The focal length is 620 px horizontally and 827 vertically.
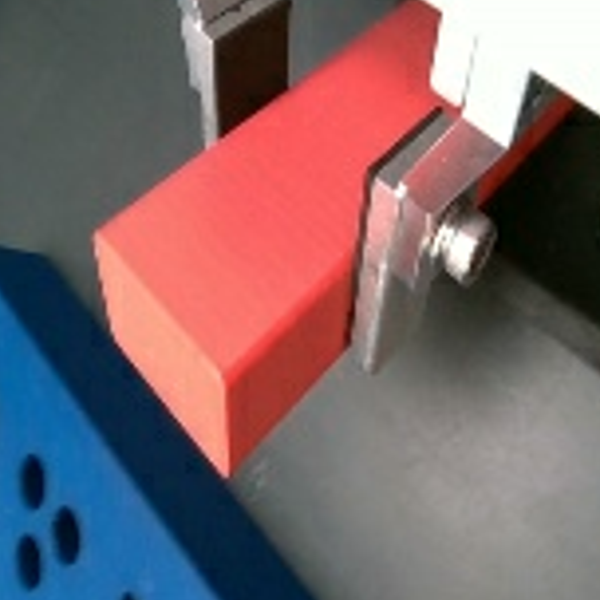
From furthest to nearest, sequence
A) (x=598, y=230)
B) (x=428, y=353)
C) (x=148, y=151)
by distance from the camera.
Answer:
1. (x=148, y=151)
2. (x=428, y=353)
3. (x=598, y=230)

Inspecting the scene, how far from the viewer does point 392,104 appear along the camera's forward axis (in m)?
0.15

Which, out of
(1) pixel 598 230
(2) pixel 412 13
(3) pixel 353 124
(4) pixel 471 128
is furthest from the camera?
(1) pixel 598 230

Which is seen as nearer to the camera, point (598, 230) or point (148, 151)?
point (598, 230)

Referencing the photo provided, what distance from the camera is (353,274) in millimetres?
128

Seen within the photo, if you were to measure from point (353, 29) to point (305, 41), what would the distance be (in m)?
0.02

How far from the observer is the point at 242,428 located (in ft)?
0.39

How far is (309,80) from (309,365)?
2.28 inches

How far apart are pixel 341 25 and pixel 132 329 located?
6.31 inches

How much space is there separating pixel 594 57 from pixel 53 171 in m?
0.31

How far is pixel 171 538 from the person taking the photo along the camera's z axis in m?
0.22

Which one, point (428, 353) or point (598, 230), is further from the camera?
point (428, 353)

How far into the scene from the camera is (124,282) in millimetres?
125

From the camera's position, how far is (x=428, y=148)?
0.385 ft

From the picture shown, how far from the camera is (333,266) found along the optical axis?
0.12 meters

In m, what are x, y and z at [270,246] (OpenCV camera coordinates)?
(-0.006, -0.008, 0.125)

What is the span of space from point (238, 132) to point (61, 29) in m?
0.24

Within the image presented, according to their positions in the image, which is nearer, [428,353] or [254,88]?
[254,88]

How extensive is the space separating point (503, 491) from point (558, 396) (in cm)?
3.0

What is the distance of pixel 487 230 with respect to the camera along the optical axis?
0.384ft

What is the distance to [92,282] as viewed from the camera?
12.43 inches

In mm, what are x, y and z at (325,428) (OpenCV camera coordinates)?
(10, 39, 247)

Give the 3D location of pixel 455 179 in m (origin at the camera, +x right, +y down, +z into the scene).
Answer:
(0.028, -0.016, 0.114)
